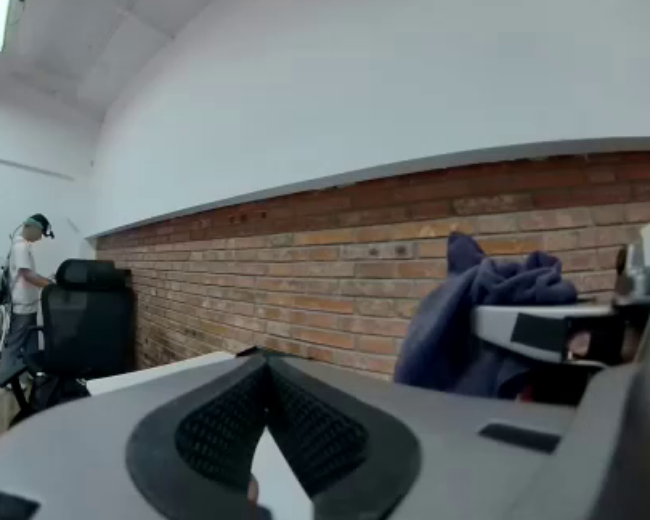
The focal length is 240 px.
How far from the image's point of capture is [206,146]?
38.28 inches

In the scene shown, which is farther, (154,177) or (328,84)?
(154,177)

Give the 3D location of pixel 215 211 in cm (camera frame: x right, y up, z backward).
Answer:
(-54.8, 24.8, -112.3)

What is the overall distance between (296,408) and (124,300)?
1424 mm

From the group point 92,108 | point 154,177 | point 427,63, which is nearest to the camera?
point 427,63

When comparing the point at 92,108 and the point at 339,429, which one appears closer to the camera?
the point at 339,429

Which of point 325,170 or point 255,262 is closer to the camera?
point 325,170

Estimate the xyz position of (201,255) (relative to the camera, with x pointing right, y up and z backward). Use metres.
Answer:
(-0.636, 0.013, -1.147)

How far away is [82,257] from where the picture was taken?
1923mm

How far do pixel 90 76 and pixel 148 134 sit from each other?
5.169 feet

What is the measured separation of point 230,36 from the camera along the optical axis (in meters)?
0.978

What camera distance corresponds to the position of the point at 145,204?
1206 mm

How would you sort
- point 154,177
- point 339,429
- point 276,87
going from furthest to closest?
point 154,177, point 276,87, point 339,429

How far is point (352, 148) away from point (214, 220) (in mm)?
788

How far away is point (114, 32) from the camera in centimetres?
105.4

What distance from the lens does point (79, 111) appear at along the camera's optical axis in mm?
1657

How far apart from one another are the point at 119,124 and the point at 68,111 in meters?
1.052

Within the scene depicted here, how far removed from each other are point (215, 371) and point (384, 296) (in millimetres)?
733

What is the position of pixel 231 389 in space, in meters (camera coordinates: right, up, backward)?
(-0.031, -0.048, -0.078)

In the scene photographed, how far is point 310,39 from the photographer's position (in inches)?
29.76

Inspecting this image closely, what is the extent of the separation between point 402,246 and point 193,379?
0.752 metres

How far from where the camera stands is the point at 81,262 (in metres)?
0.906

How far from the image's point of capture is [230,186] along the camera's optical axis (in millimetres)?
889
